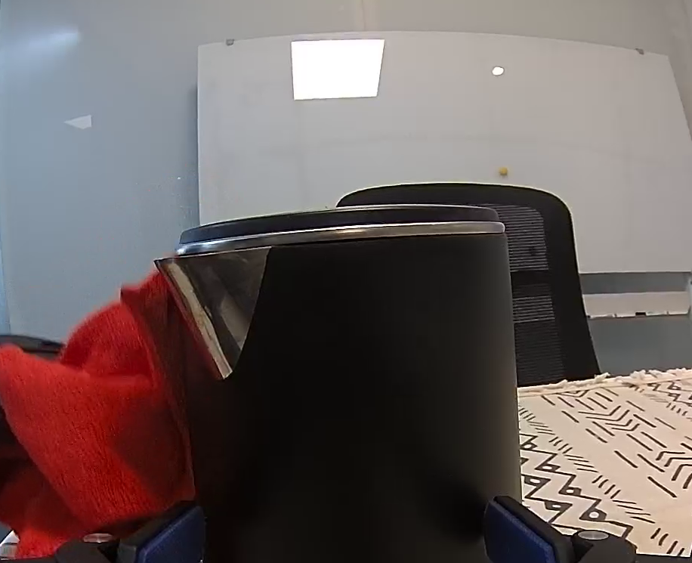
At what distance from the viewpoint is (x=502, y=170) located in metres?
1.753

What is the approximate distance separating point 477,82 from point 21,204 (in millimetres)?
1649

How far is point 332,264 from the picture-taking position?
0.134 metres

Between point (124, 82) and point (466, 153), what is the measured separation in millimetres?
1204

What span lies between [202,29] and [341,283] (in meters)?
1.998

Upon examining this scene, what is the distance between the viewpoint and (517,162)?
5.768ft

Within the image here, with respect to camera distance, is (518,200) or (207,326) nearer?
(207,326)

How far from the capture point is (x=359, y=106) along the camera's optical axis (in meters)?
1.762

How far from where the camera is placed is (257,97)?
1747mm

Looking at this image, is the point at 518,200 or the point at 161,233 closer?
the point at 518,200

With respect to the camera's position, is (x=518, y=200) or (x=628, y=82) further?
(x=628, y=82)

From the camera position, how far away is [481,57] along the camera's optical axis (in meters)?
1.808

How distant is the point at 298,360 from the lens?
0.134 m

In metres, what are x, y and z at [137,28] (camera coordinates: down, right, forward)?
(-0.967, -0.754, 1.831)

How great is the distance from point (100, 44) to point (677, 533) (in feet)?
7.160

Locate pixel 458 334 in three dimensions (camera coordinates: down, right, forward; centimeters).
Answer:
(1.3, 2.9, 14.3)

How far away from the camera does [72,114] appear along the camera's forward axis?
1811 millimetres

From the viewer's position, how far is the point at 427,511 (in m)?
0.123

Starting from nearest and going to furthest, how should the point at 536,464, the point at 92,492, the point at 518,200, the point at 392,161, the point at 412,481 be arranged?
the point at 412,481 < the point at 92,492 < the point at 536,464 < the point at 518,200 < the point at 392,161

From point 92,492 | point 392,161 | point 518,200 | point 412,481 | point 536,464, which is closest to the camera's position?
point 412,481

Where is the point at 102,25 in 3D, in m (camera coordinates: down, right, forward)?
(-1.009, -0.900, 1.830)

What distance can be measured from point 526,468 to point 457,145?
1530mm

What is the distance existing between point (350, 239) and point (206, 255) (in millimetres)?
35
